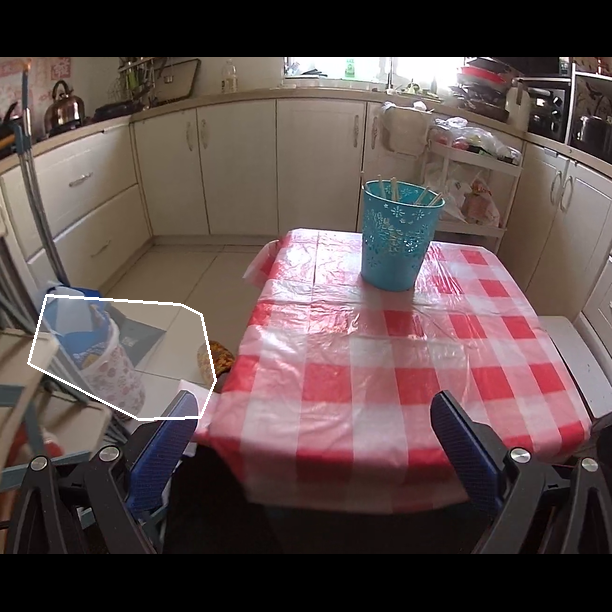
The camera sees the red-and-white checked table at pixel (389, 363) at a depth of fourteen inches.
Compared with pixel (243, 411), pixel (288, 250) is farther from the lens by eleven inches.
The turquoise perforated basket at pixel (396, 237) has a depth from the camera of sixteen inches.
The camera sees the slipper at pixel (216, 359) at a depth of thirty-two inches.
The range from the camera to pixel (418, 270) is eighteen inches.
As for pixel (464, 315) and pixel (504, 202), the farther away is pixel (504, 202).
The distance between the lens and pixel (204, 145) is forty-four inches.
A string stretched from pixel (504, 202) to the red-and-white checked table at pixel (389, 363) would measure forty-three inches.
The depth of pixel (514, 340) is fifteen inches.
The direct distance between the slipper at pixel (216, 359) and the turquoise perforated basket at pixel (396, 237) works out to twenty-five inches.
